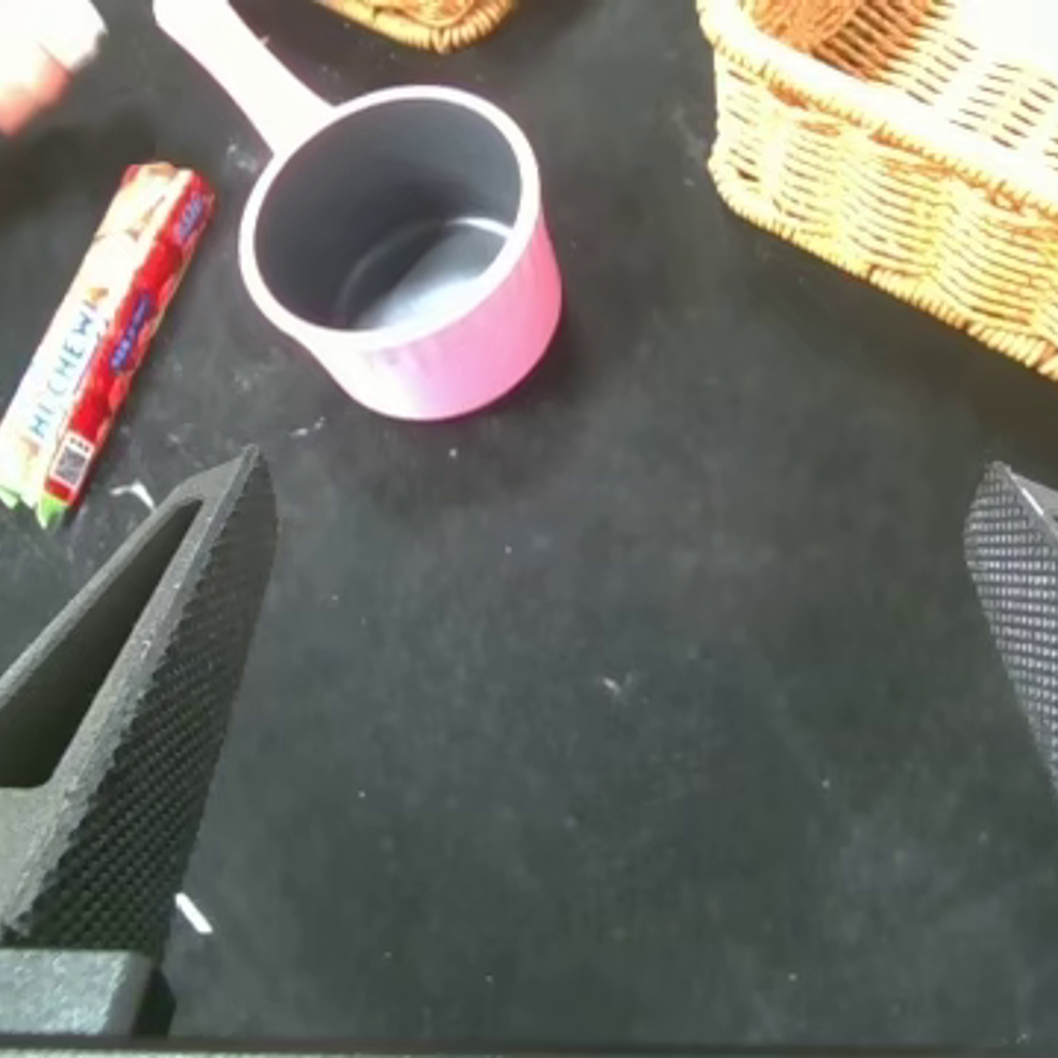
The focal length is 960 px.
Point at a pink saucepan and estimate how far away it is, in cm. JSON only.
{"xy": [395, 254], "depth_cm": 32.5}
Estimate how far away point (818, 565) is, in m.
0.262
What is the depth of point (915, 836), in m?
0.234
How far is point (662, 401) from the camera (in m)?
0.288
